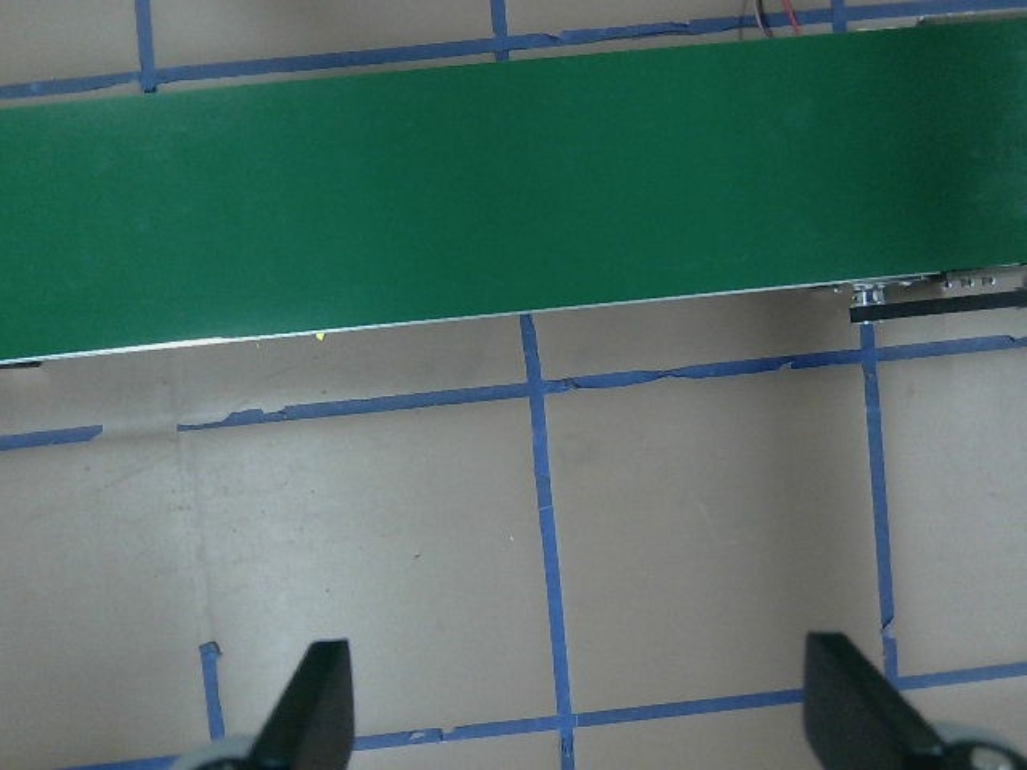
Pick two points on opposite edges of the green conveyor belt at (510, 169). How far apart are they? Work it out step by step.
Actual span ≈ 14.8 cm
Opposite edges: (501, 63), (524, 309)
Span in the image = √((524 - 501)² + (309 - 63)²) = 247 px
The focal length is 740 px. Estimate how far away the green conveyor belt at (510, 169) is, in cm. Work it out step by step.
Distance = focal length × actual span / span in the image = 740 × 14.8 / 247 = 44.3 cm
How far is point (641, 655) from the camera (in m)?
0.54
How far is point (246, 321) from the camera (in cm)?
44.1
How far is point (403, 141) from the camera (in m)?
0.44
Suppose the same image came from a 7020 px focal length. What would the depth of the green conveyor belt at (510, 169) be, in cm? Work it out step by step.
Distance = focal length × actual span / span in the image = 7020 × 14.8 / 247 = 420.6 cm
